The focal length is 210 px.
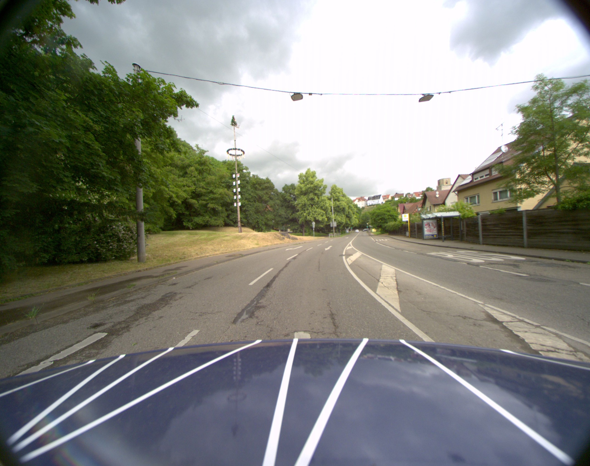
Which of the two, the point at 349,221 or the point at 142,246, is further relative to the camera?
the point at 349,221

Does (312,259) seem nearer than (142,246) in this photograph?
No

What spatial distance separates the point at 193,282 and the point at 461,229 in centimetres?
2086

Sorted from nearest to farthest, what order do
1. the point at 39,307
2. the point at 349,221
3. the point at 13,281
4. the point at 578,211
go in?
the point at 39,307 < the point at 13,281 < the point at 578,211 < the point at 349,221

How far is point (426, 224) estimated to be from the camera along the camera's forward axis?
2250 centimetres

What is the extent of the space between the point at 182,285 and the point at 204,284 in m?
0.70

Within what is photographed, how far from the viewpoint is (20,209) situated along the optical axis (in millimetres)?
5994

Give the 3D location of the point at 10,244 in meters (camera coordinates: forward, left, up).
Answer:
(5.51, 7.60, -0.25)

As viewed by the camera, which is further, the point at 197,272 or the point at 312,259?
the point at 312,259

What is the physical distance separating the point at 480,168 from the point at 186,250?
118ft

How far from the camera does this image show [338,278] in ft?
24.3

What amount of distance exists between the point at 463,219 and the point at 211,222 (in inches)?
1408

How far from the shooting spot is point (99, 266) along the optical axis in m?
9.67

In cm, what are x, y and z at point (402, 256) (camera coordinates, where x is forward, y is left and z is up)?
(1275, -654, -131)

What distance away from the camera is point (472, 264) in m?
9.20

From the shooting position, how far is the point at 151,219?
9.25m

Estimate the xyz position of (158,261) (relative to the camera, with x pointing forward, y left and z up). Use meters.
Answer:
(11.12, 7.41, -1.42)

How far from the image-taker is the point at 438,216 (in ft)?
64.0

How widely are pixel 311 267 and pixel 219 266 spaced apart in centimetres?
483

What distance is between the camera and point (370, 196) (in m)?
37.0

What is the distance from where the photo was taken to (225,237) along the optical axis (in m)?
26.3

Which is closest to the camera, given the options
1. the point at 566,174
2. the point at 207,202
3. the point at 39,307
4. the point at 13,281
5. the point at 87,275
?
the point at 39,307

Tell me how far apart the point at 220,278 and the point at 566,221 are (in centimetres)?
1555
